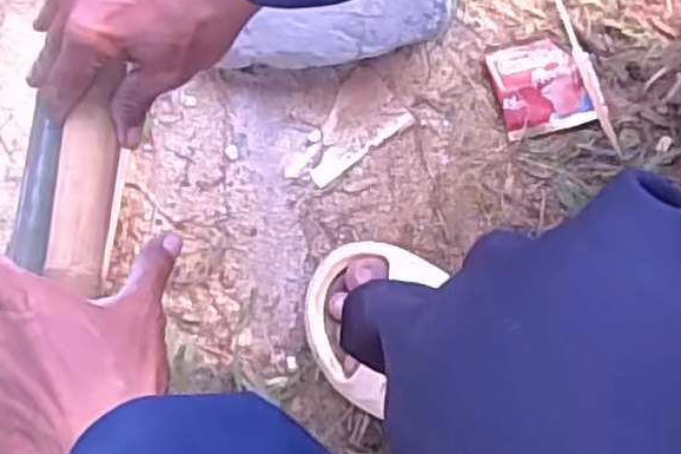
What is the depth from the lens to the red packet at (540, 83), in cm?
67.8
